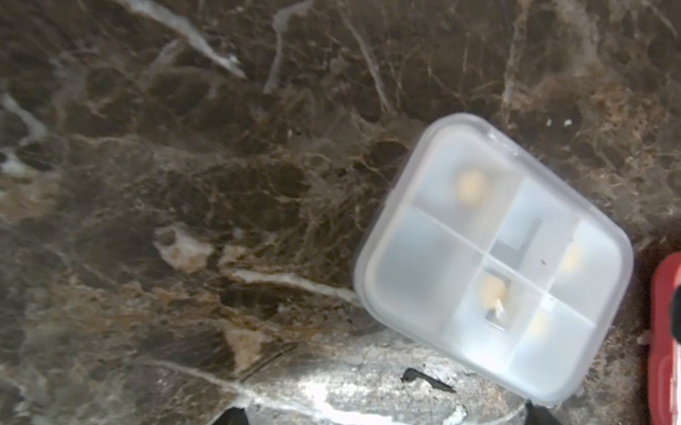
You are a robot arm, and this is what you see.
> Camera-wise, point 180,114 or point 612,389, which is closer?
Point 180,114
> Is point 551,326 less than 5 centimetres away from where the picture was taken? Yes or no?
No
> What's the camera depth reading for point 567,323 in centimetres? A rough figure will do.
12 centimetres
> What distance is there between point 180,114 and point 612,389 in centimetres? A rough figure will do.
21 centimetres
> Can you tell how far point 380,328 is from the camera in centimetres? A rough figure will do.
13 centimetres
> What is the distance between the camera and point 132,289 in centimetres? A rough figure will do.
12 centimetres
> Distance between point 273,82 and point 567,323 please
In centimetres, please. A rough figure will do.
13 centimetres
> Any idea how far point 551,326 is from point 380,328 in centimetres? A rough figure will do.
6 centimetres
